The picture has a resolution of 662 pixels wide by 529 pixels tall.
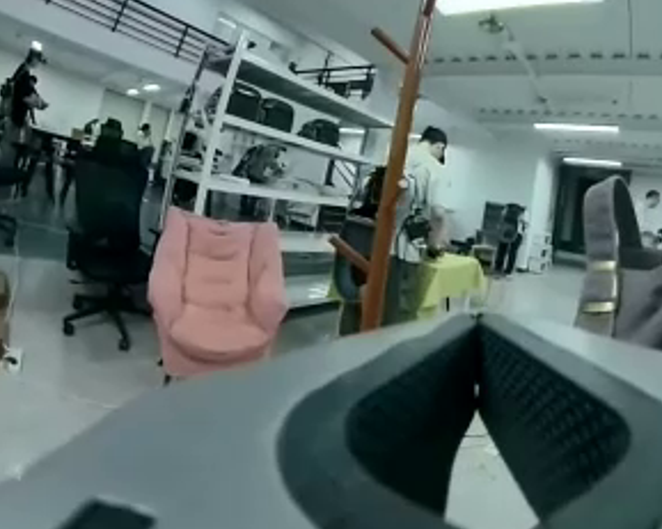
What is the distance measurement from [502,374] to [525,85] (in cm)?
411.4

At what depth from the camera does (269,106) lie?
233.9cm

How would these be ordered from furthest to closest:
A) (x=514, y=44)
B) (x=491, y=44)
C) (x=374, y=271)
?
(x=491, y=44)
(x=514, y=44)
(x=374, y=271)

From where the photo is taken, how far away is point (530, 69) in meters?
2.519

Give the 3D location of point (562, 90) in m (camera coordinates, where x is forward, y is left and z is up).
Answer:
(2.884, -2.504, 1.868)

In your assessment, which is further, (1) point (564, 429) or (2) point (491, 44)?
(2) point (491, 44)

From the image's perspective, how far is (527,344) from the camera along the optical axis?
8.5cm

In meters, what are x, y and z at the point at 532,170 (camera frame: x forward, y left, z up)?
(3.841, -2.567, 1.128)

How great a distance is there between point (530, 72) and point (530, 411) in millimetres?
3558

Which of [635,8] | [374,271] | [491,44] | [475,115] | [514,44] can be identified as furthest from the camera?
[475,115]

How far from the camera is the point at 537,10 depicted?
1802mm

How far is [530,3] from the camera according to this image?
4.477 ft

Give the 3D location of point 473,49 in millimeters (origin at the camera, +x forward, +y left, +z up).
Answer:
(2789, -1315, 2139)

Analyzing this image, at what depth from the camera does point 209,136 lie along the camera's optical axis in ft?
6.785

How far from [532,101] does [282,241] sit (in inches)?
131.96

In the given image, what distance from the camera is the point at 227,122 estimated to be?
2.073m

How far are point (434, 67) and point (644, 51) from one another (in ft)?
7.628

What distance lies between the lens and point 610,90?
2504 millimetres

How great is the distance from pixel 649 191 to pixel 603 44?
2.660 meters

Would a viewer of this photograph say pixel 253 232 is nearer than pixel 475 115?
Yes

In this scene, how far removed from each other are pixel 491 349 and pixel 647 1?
9.351 feet

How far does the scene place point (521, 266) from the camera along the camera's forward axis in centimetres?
444.8
